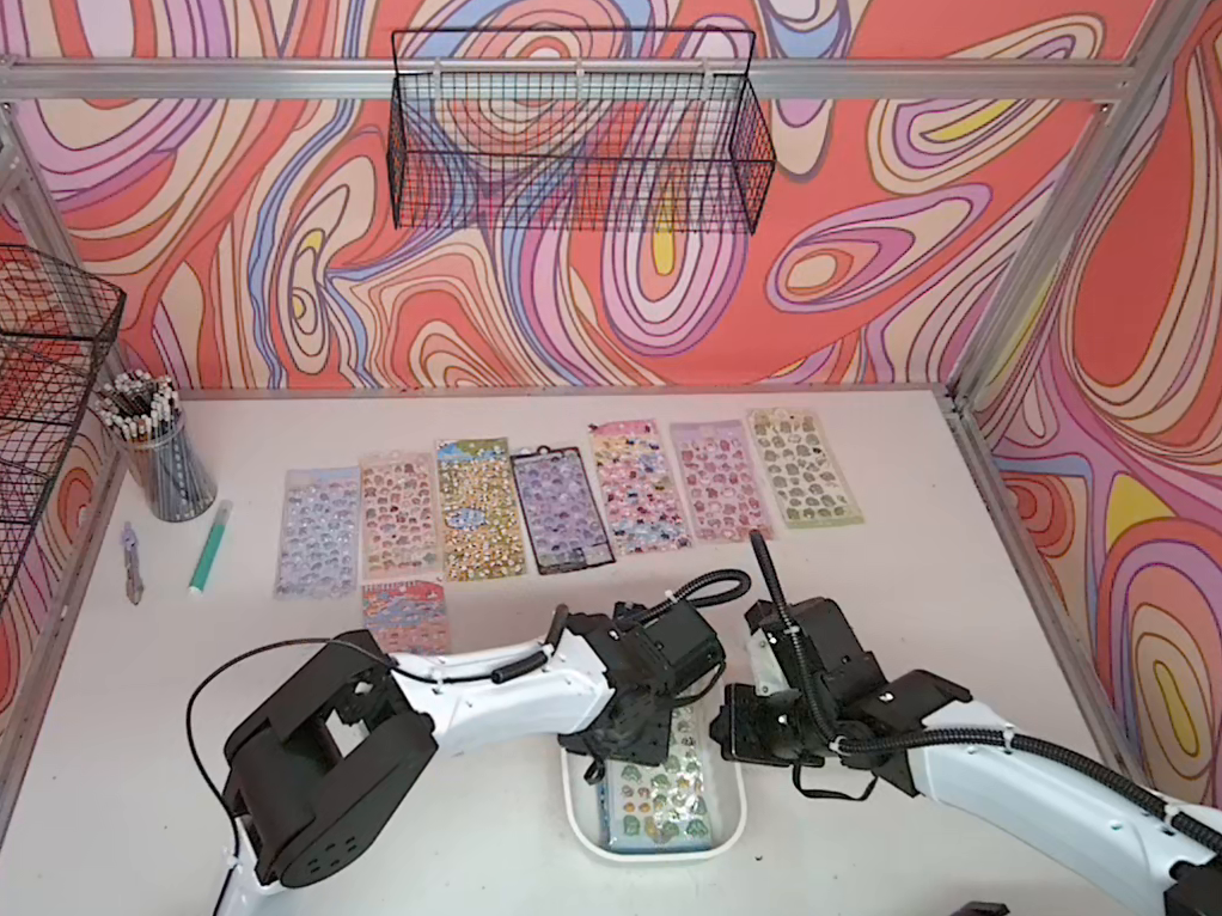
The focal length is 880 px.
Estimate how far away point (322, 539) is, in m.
1.07
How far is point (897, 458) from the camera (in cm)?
115.8
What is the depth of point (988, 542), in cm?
107.7
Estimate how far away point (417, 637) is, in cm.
98.0
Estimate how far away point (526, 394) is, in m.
1.26
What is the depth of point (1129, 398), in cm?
93.8
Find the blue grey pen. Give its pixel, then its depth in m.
(129, 541), 1.057 m
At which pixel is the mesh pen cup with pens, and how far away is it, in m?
(138, 409), 0.994 m
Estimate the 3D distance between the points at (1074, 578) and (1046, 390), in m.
0.23
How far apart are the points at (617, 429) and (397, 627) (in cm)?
41.1
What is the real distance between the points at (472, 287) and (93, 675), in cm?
64.3
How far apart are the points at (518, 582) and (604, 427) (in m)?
0.28
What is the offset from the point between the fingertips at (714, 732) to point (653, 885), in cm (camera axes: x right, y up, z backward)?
-6.9, -12.9, 5.1
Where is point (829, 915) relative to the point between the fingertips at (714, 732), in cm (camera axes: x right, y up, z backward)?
8.9, -14.8, 7.0
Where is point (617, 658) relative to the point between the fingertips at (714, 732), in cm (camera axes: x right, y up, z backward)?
-12.4, 12.0, 22.4
